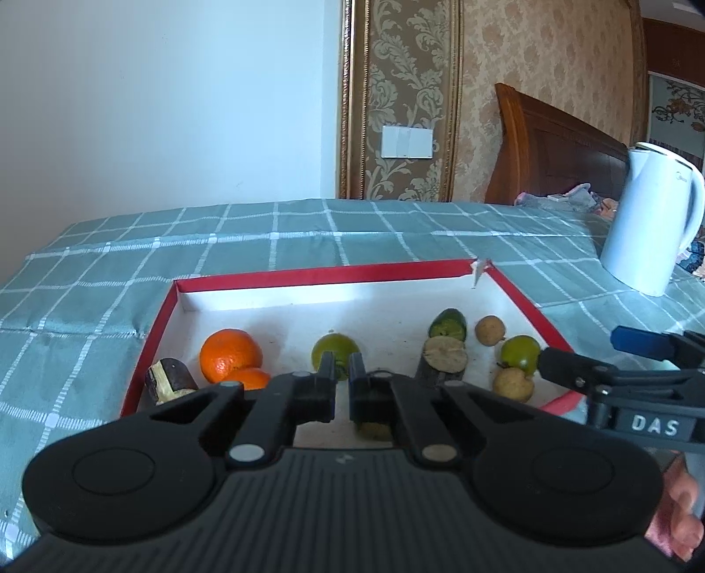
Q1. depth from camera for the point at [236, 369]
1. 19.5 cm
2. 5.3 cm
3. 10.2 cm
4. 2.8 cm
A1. 1

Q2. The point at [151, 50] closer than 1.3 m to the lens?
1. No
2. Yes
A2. 2

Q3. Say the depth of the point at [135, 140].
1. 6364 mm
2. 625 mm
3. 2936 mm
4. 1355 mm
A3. 2

